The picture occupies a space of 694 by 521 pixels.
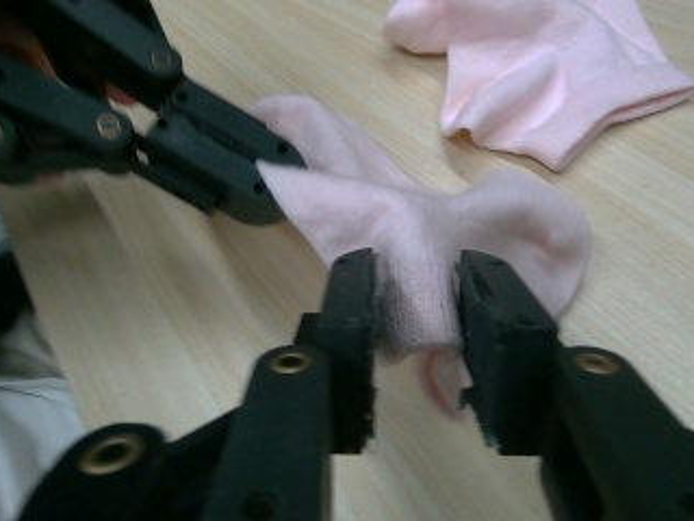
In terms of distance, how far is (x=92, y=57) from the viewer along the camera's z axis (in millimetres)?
127

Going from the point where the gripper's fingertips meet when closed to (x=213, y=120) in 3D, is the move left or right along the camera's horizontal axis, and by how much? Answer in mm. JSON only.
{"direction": "left", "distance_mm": 51}

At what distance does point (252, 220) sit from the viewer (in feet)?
0.430

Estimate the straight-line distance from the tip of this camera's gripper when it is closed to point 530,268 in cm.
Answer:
3.5

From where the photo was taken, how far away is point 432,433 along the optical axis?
5.40 inches

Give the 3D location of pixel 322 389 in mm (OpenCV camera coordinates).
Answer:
(-3, 17, 63)

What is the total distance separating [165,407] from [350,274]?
4.39 inches

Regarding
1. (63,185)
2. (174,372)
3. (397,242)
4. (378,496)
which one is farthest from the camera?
(63,185)

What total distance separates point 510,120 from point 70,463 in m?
0.167

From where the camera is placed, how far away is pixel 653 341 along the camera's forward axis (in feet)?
0.430

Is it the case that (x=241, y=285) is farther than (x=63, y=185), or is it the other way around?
(x=63, y=185)

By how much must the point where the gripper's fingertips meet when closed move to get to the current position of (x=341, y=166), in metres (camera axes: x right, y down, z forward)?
(-0.017, -0.034, 0.029)

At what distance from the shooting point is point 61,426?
21.9 cm

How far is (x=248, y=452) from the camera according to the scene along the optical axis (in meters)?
0.053

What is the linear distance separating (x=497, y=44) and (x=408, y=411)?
0.479ft

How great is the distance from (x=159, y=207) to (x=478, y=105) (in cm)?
14.1

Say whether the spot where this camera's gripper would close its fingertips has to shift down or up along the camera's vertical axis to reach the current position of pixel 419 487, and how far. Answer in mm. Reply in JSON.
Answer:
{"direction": "down", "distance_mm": 57}

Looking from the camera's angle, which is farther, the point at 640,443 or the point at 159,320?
the point at 159,320

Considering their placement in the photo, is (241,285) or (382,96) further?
(382,96)

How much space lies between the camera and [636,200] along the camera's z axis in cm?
15.2

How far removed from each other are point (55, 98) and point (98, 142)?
1.3cm

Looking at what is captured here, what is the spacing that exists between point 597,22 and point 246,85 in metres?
0.159

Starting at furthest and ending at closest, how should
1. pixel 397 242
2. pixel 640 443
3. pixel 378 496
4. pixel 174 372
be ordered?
1. pixel 174 372
2. pixel 378 496
3. pixel 397 242
4. pixel 640 443

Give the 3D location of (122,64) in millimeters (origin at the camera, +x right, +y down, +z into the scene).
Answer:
(-57, -50, 124)

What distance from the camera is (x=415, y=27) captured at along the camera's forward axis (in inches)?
7.75

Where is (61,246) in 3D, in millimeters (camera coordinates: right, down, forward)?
(-127, -6, 219)

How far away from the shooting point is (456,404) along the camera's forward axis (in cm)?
13.7
